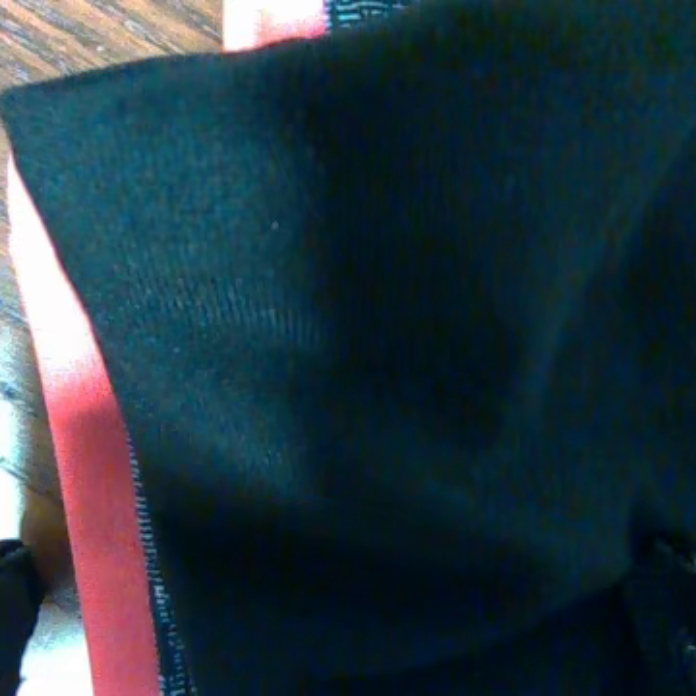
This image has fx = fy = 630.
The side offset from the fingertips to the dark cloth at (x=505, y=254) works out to 26 mm right.
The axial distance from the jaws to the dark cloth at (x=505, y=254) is 18 mm.
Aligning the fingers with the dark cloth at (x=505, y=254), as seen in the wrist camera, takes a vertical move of 44 mm up.
